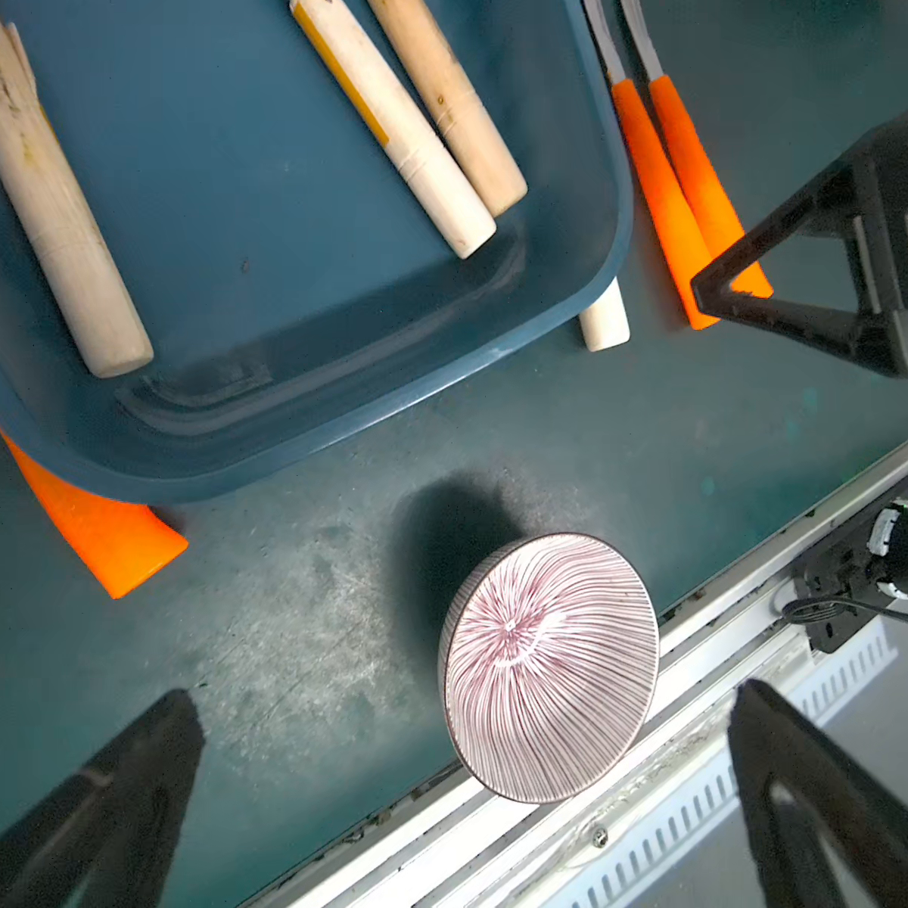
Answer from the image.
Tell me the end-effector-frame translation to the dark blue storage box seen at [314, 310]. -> Left 0.063 meters; up 0.032 meters; forward 0.178 meters
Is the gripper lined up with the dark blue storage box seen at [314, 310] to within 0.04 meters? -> No
